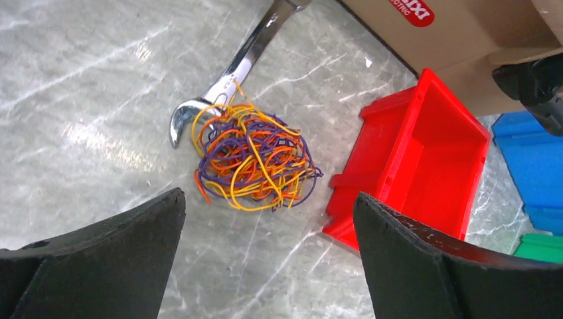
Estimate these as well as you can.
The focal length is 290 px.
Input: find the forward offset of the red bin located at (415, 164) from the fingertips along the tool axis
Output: About 14.7cm
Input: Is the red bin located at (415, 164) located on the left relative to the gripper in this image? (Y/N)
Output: N
